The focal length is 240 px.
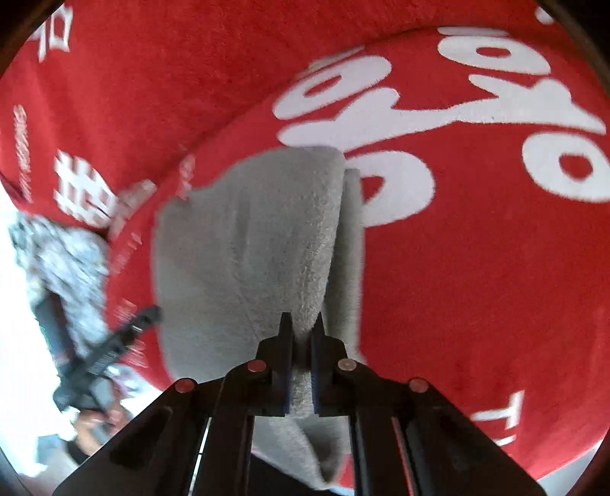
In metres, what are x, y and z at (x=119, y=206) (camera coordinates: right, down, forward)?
(-0.512, -0.148, 0.507)

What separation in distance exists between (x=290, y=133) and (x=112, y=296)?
77.5cm

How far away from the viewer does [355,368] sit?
2.97 inches

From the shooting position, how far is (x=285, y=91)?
24.0 centimetres

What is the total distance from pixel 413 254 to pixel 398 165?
7.0 cm

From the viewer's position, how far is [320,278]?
12.4 cm

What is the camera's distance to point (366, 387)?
6.6 cm

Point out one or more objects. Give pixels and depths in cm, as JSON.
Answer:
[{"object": "grey cloth", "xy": [266, 248], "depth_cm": 14.8}]

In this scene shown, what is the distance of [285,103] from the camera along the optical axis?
0.235 metres

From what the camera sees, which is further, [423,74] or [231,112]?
[231,112]

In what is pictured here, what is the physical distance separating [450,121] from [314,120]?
5.20 inches

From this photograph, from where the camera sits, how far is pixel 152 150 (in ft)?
1.030

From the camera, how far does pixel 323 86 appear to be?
0.207 metres

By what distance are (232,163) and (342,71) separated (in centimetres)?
17.7

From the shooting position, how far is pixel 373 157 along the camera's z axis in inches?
6.70

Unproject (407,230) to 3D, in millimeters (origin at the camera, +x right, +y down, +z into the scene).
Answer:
(76, -20, 153)

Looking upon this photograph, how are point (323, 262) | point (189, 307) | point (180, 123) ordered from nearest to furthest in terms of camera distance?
point (323, 262), point (189, 307), point (180, 123)

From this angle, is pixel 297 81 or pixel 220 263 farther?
pixel 297 81
